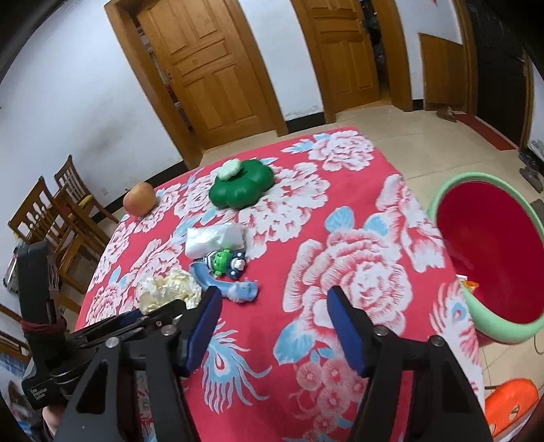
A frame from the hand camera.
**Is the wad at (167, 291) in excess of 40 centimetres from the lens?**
no

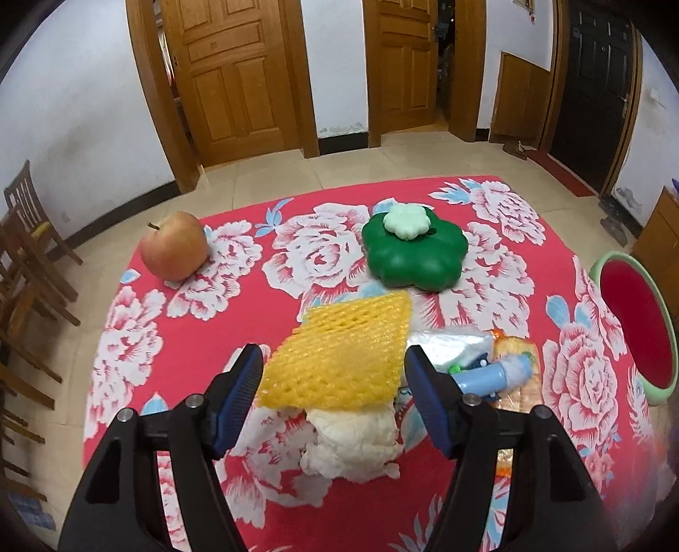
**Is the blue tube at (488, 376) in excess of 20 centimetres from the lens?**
no

